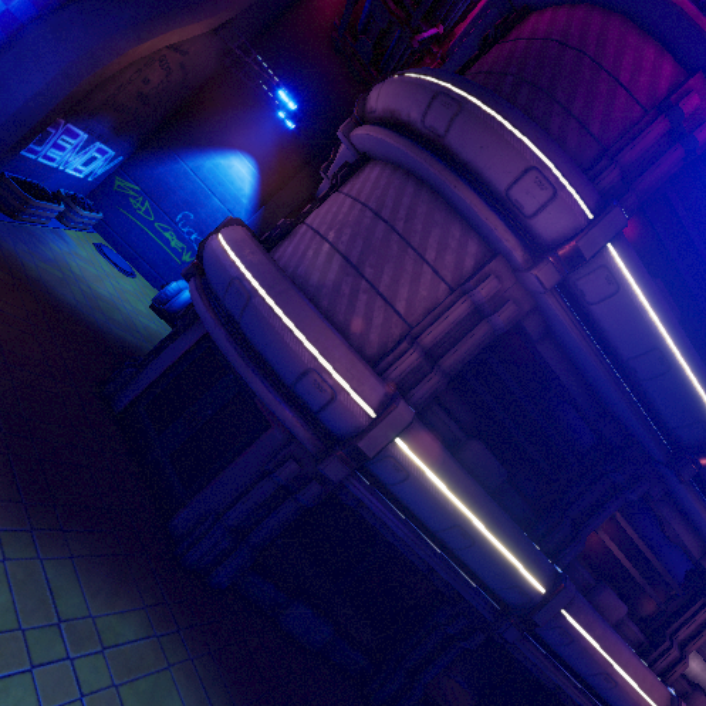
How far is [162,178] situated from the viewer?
19.0m

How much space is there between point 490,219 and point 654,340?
3610mm

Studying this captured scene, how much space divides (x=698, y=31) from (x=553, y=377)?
20.4 feet

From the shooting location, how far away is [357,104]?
32.9ft

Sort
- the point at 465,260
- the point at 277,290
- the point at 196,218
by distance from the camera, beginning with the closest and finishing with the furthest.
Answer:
the point at 277,290 → the point at 465,260 → the point at 196,218

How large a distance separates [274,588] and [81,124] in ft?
46.9

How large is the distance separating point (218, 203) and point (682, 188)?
16.5 meters

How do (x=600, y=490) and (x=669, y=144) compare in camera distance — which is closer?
(x=669, y=144)

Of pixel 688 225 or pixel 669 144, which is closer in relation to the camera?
pixel 669 144

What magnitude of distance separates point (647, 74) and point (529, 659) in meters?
12.4

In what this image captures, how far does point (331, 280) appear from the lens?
835cm

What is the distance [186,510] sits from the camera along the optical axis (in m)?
8.39

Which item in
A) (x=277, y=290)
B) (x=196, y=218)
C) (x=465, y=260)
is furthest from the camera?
(x=196, y=218)

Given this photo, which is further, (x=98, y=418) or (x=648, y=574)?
(x=648, y=574)

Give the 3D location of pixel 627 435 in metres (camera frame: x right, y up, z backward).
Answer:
(5.73, -1.72, -9.15)

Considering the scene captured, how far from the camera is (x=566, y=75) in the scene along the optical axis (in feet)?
26.7

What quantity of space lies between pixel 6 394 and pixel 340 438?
18.1 ft

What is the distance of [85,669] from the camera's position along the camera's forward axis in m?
5.32

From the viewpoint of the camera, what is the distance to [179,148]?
18.9 m

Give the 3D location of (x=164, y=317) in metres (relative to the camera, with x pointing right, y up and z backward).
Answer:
(-6.98, 1.31, -17.37)

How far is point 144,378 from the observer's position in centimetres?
999

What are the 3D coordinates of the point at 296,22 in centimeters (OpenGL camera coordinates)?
(-222, 1323, -1857)

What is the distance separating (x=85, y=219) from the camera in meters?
17.2
